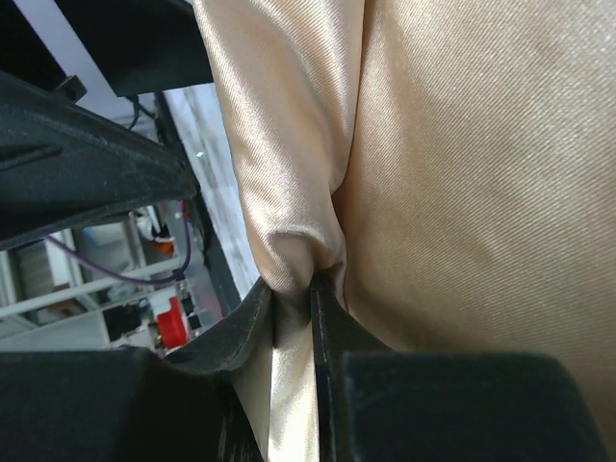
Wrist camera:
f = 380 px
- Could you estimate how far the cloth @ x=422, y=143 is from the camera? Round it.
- 9 cm.
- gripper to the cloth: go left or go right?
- Right.
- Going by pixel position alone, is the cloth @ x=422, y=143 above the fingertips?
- Yes.
